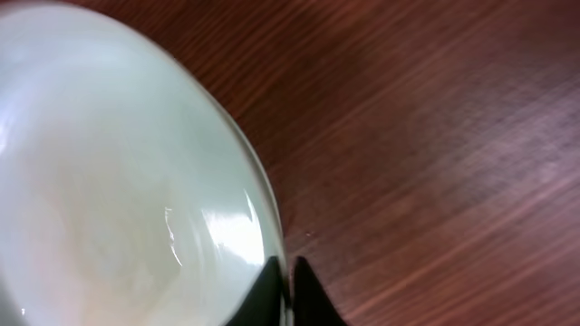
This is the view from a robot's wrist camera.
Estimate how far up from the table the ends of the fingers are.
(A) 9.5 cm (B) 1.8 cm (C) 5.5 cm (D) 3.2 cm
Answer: (C)
